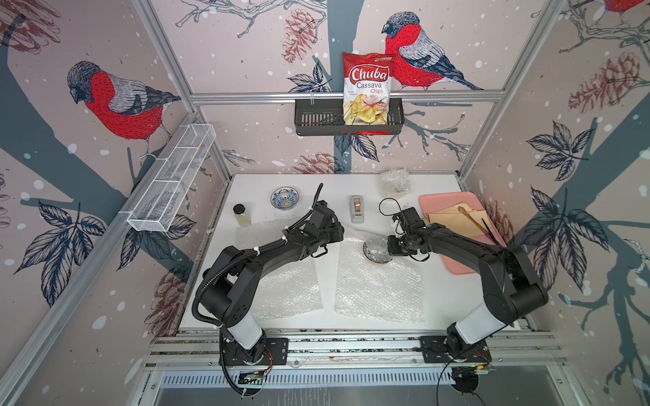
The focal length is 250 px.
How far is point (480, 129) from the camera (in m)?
1.068
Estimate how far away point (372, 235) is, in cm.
91.7
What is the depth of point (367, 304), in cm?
83.3
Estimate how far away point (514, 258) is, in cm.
48.2
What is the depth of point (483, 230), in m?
1.013
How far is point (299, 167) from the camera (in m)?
1.246
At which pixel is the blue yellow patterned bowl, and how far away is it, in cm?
(283, 198), 111.8 cm
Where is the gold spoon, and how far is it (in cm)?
(460, 208), 108.3 cm
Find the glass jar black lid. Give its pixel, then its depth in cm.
(244, 220), 101.3 cm
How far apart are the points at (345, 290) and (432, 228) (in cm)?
38.0
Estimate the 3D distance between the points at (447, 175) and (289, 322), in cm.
97.3
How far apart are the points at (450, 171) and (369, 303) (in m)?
0.816
